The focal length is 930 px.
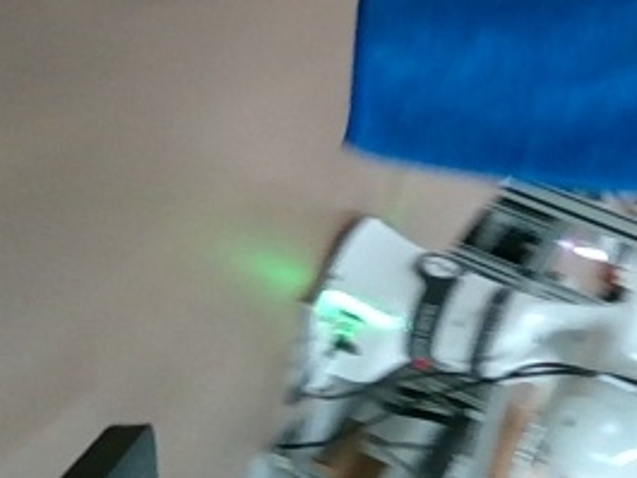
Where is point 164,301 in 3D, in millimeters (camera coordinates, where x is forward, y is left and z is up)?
(805, 122, -49)

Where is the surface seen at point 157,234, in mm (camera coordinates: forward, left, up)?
(754, 120, 6)

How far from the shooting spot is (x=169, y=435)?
2.976 ft

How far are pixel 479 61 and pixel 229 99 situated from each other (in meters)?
0.376

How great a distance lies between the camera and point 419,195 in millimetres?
1291

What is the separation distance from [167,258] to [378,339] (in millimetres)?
353

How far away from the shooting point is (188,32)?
2.233ft

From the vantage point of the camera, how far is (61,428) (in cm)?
74.8

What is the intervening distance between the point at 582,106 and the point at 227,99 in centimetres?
40.1

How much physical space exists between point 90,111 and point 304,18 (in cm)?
25.6

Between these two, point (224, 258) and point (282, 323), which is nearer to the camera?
point (224, 258)

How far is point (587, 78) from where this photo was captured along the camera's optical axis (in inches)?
16.17

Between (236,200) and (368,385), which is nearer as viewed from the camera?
(236,200)

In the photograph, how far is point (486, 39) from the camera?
1.370ft

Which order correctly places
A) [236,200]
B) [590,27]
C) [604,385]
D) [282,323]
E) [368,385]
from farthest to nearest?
1. [368,385]
2. [282,323]
3. [604,385]
4. [236,200]
5. [590,27]

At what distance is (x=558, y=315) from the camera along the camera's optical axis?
40.53 inches

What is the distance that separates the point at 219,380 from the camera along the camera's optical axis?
95.4 cm

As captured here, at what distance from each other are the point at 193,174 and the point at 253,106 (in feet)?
0.277

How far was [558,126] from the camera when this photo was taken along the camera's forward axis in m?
0.419

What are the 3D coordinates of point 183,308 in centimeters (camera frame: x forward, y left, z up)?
(83.5, 11.0, -5.7)

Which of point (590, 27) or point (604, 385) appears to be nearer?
point (590, 27)

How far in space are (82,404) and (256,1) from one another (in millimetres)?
334

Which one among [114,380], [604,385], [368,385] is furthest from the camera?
[368,385]
